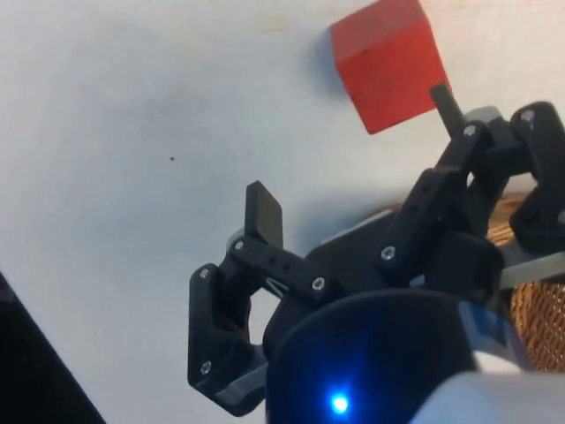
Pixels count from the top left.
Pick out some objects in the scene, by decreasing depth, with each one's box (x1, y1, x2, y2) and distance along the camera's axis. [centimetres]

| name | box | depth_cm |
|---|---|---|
| brown wicker basket | [488, 195, 565, 372] | 44.3 |
| red cube | [331, 0, 448, 134] | 27.0 |

